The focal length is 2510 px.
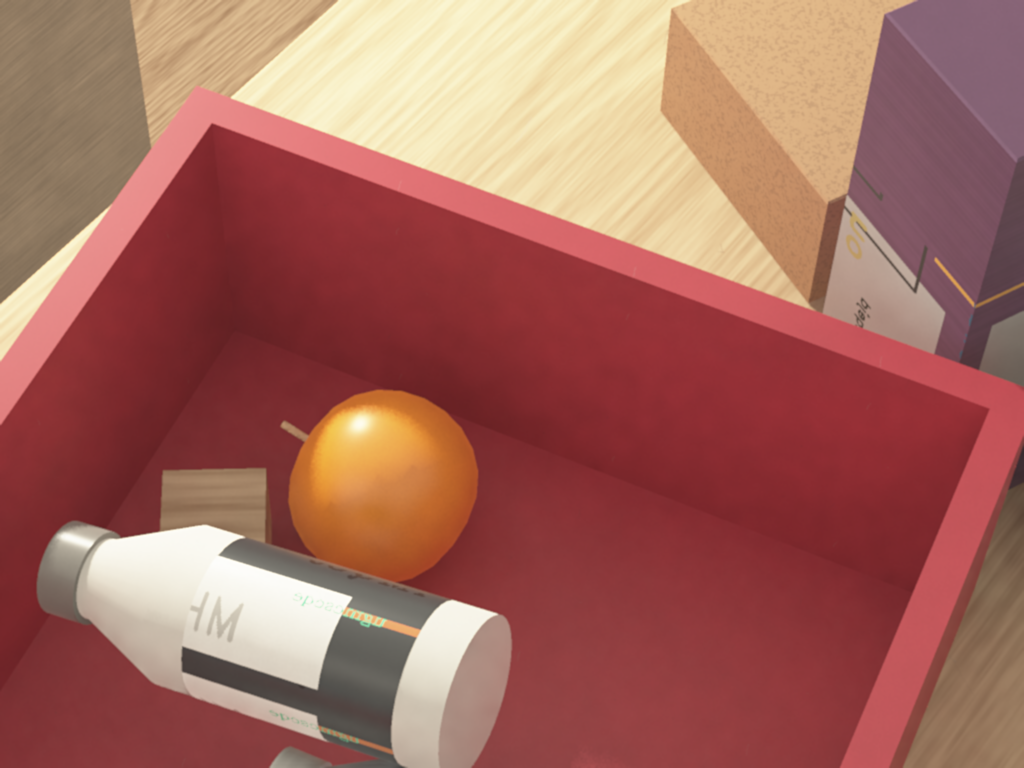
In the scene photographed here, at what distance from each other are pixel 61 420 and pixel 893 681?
0.282 meters

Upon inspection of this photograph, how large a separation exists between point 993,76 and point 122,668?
35.2 cm

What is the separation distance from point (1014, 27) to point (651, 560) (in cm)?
23.6

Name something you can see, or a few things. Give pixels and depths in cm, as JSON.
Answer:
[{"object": "bottle", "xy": [289, 638], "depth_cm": 73.3}]

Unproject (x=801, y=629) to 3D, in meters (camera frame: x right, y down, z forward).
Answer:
(0.100, 0.085, 0.871)

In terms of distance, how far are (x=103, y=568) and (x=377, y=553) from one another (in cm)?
10.6

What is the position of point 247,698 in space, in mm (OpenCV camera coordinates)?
(-78, 93, 743)

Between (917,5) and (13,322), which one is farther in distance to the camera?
(13,322)

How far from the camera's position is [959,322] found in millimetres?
797

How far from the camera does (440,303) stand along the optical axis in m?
0.869

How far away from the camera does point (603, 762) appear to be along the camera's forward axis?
2.756ft

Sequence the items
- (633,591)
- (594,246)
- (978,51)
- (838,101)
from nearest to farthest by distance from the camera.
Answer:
(978,51) < (594,246) < (633,591) < (838,101)

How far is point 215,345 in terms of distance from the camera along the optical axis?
0.927m

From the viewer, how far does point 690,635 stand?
0.869m

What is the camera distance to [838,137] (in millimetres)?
927

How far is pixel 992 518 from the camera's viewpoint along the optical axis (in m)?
0.787

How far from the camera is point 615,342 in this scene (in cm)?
84.3

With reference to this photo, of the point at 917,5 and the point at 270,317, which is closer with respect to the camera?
the point at 917,5
